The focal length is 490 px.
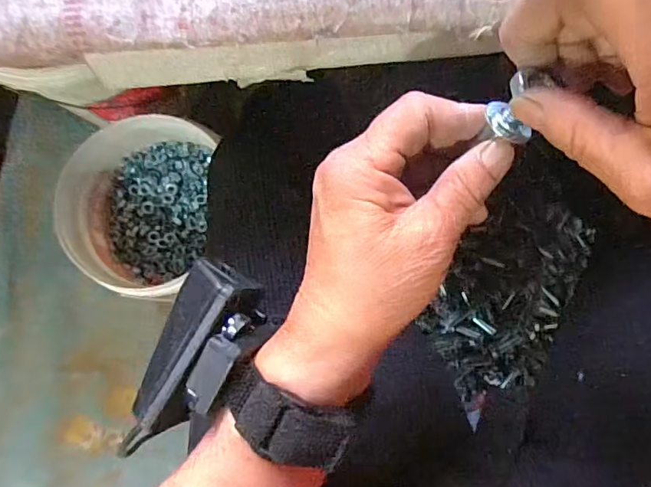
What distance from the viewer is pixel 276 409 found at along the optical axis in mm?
191

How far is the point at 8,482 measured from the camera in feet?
2.482

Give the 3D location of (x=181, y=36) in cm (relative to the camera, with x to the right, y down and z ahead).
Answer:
(-7.2, -10.6, 25.0)

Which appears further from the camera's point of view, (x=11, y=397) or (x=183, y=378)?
(x=11, y=397)

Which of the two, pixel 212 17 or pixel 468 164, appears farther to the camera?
pixel 212 17

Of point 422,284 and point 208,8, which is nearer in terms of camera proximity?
point 422,284

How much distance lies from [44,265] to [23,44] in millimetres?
614

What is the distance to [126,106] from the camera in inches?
25.57

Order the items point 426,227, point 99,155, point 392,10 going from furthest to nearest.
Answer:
point 99,155
point 392,10
point 426,227

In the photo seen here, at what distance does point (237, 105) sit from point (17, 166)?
1.376 feet

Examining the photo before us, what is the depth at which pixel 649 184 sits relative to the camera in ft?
0.470

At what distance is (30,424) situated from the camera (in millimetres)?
767

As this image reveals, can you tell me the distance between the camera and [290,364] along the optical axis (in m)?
0.194

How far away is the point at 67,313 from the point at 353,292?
73.1 cm

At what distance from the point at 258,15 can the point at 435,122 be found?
11.5 cm

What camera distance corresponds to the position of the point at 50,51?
0.840 ft

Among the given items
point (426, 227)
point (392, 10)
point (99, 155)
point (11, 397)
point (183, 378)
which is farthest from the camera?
point (11, 397)

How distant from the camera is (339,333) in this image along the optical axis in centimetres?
18.5

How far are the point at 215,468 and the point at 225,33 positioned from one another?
20.4 centimetres

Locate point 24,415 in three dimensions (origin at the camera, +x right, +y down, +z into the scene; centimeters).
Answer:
(-43.9, 25.1, 76.8)

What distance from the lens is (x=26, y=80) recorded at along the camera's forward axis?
1.713ft

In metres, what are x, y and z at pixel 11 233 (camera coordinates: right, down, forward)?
(-0.471, -0.017, 0.781)

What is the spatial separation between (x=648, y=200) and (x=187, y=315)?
0.591 ft
